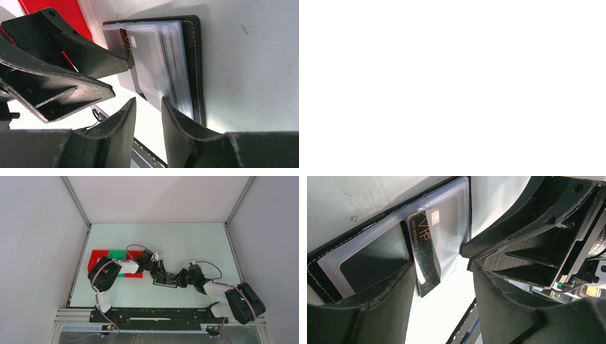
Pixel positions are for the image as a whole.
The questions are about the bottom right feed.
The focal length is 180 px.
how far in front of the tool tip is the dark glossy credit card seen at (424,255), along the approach It's 9 millimeters.
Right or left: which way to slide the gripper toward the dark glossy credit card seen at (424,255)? From what I can see, left.
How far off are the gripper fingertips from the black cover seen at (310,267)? Around 88 millimeters to the black cover seen at (310,267).
